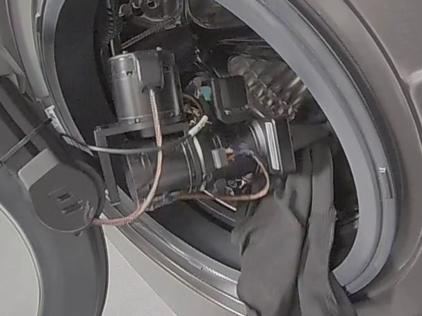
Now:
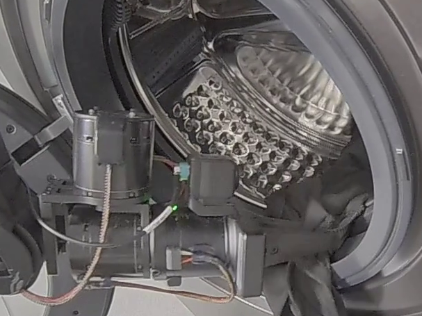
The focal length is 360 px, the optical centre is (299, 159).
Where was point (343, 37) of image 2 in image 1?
[326, 58]
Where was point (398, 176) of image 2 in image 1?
[382, 193]
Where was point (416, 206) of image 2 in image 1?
[400, 223]
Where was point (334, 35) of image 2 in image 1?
[317, 55]
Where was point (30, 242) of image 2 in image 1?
moved
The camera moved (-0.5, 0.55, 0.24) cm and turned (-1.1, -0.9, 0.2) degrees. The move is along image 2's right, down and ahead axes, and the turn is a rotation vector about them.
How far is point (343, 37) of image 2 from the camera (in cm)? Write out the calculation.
Same point in image 1: (326, 58)
Lens distortion: too large to triangulate
Depth by eye: about 14.8 cm
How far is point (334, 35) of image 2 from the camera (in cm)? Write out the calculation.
Same point in image 1: (317, 55)
Lens distortion: too large to triangulate
Depth by eye: about 15.0 cm
